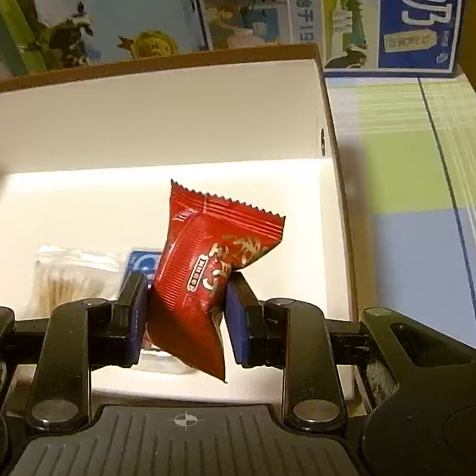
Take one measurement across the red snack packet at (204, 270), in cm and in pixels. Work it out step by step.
True size ≈ 5.4 cm
Opposite edges: (175, 356), (229, 200)
Size in the image = sqrt((229 - 175)^2 + (356 - 200)^2) = 165 px
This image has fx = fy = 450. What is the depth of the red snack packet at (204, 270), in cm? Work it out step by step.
Distance = focal length * true size / size in the image = 450 * 5.4 / 165 = 14.7 cm
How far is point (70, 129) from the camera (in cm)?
39.4
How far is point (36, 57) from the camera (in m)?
0.45
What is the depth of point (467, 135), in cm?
36.6
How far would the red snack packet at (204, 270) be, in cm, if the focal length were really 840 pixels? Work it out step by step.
Distance = focal length * true size / size in the image = 840 * 5.4 / 165 = 27.5 cm
